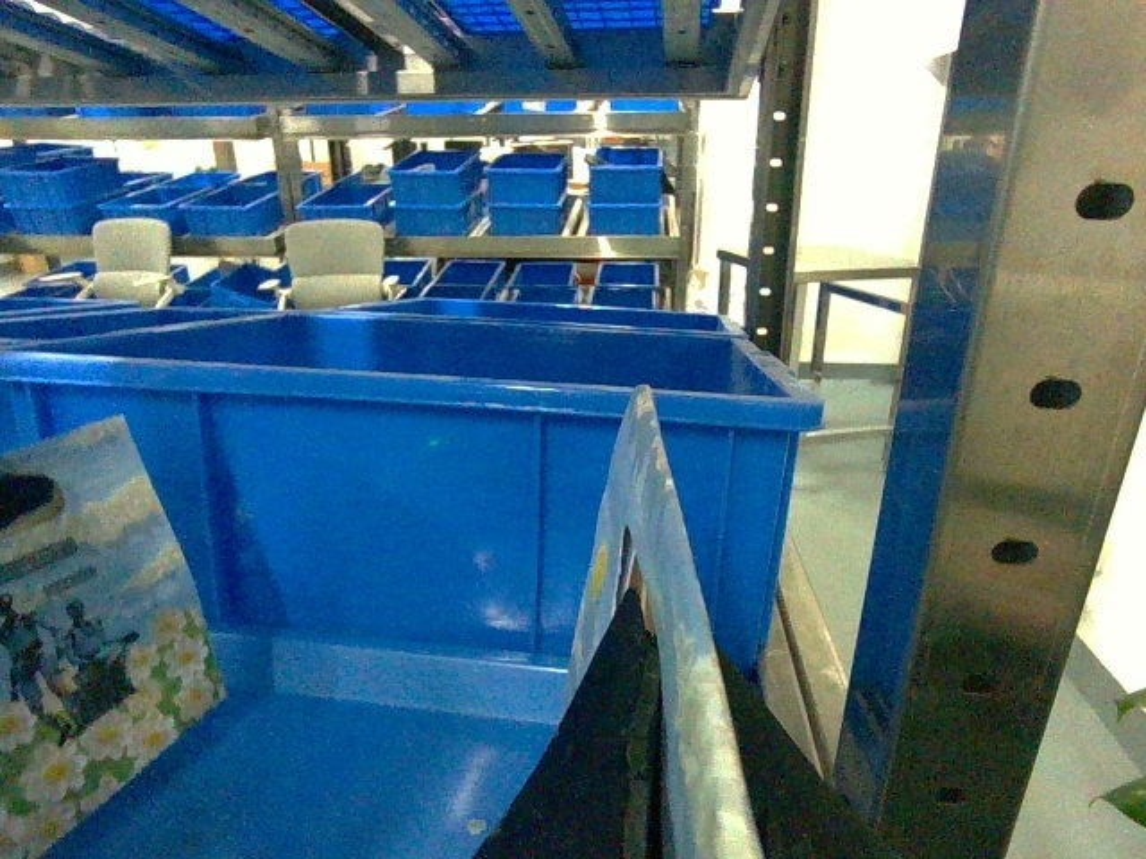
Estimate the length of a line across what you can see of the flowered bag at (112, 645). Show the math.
Actual size ≈ 16.3 cm
Edge pixels: (112, 419), (112, 795)
Size in the image = 795 - 419 = 376 px
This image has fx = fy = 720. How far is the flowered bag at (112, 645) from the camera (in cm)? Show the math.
Depth = focal length · actual size / size in the image = 720 · 16.3 / 376 = 31.2 cm
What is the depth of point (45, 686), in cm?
28.4
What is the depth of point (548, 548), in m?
0.376
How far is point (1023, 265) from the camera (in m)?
0.183
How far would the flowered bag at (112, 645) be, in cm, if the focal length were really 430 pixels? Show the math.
Depth = focal length · actual size / size in the image = 430 · 16.3 / 376 = 18.6 cm
